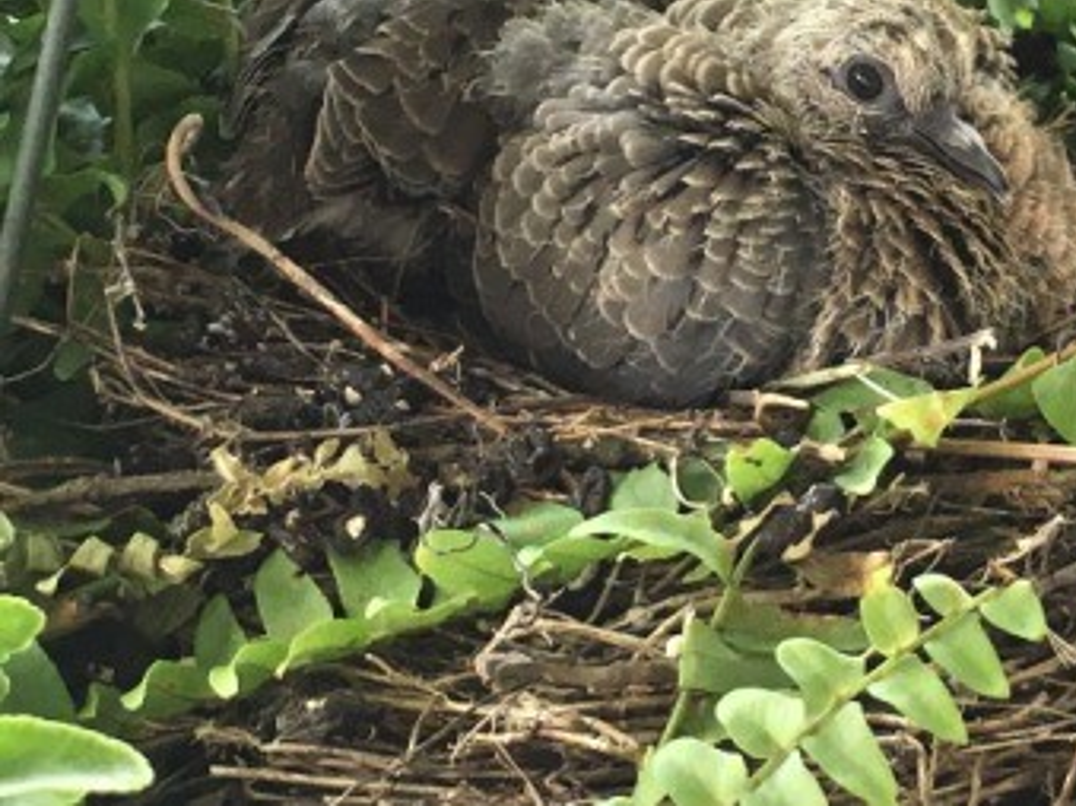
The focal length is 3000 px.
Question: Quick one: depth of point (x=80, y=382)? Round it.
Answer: 25 inches or so.

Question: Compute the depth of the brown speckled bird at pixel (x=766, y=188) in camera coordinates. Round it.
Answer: Approximately 25 inches.

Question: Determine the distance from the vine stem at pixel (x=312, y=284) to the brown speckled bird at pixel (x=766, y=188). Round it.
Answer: I get 4 inches.

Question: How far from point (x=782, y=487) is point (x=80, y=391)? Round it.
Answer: It comes to 7 inches.

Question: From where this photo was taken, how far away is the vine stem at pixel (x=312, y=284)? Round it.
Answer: 24 inches, roughly.

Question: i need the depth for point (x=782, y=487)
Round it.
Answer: It's about 22 inches away.

